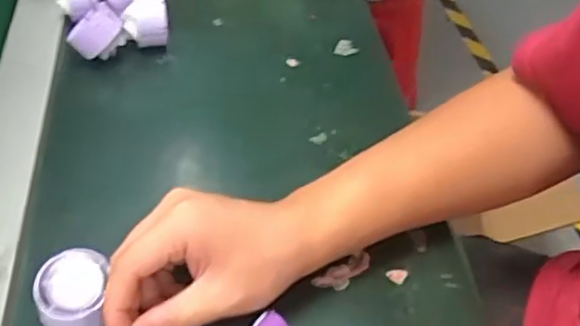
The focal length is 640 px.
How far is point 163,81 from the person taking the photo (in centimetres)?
55.5

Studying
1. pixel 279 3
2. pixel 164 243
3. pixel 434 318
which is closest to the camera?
pixel 164 243

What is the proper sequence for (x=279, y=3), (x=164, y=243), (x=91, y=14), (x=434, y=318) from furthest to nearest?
1. (x=279, y=3)
2. (x=91, y=14)
3. (x=434, y=318)
4. (x=164, y=243)

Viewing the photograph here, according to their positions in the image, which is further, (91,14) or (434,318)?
(91,14)

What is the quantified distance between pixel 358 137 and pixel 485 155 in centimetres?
11.2

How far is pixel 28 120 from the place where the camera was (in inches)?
22.47

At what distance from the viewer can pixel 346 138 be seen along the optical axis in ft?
1.720

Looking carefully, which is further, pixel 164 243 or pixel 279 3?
pixel 279 3

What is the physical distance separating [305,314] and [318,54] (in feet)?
0.869

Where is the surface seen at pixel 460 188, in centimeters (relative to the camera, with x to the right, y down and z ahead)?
(10.8, 1.5, 44.1)

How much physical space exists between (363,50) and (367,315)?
27.1cm

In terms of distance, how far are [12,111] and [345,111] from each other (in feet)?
1.039

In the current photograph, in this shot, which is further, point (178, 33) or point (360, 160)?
point (178, 33)

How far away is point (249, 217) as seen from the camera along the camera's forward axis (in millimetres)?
379

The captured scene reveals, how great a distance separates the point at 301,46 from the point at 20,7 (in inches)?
11.26

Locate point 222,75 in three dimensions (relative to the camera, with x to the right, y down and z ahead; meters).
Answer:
(-0.061, -0.079, 0.567)

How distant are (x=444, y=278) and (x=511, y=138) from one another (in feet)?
0.334

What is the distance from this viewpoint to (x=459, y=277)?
45.2cm

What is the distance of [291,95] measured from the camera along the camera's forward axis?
21.89 inches

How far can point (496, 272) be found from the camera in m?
0.566

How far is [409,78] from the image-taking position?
4.396 feet

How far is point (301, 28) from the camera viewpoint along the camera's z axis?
0.615 m

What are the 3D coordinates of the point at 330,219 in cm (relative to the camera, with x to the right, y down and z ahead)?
(2.2, 3.3, 39.8)
